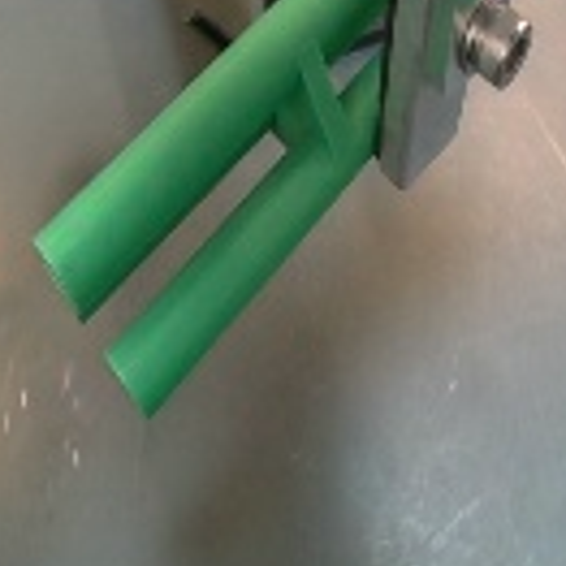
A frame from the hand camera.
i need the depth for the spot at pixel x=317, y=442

21.5 centimetres or so.

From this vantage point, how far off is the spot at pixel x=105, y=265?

Looks like 10.7 centimetres.

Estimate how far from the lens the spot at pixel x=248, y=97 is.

11.6 centimetres, roughly.

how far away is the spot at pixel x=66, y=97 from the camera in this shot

The spot at pixel x=66, y=97 sits about 27.2 centimetres away.

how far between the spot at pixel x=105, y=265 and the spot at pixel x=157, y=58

Around 18.9 centimetres, point to point.

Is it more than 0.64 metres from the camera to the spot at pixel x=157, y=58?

no

